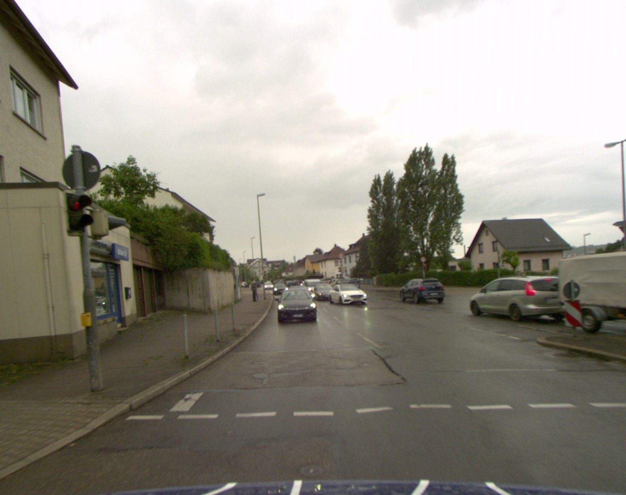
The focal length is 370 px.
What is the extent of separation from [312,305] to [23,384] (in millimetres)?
12036

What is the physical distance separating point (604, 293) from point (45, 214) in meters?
13.6

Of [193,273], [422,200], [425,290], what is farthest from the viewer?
[422,200]

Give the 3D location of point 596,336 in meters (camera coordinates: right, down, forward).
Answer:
(7.44, 2.38, 9.91)

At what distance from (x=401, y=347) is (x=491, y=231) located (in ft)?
162

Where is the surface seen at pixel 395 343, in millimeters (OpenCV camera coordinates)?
(2244, 2662, 10105)

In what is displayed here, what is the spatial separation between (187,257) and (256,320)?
271 inches

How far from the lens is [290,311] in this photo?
1590 centimetres

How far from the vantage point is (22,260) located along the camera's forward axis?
781 cm

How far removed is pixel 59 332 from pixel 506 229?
54.4m

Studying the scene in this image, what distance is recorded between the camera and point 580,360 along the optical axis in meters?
7.77

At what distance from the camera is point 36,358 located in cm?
764

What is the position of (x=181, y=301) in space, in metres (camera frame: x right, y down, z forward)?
(-7.77, 3.22, 21.56)

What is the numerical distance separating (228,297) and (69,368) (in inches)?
787

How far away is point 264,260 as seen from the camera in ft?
120

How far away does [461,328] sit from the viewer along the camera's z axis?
41.1ft

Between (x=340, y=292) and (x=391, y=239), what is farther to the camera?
(x=391, y=239)

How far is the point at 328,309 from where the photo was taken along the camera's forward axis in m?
21.6

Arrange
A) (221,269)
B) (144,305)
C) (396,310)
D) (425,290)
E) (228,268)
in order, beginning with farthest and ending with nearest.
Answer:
(228,268) > (221,269) > (425,290) > (396,310) > (144,305)

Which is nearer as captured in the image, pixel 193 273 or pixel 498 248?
pixel 193 273

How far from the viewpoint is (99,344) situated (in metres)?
9.15

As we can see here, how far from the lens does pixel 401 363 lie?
299 inches

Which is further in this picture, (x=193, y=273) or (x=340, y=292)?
(x=340, y=292)
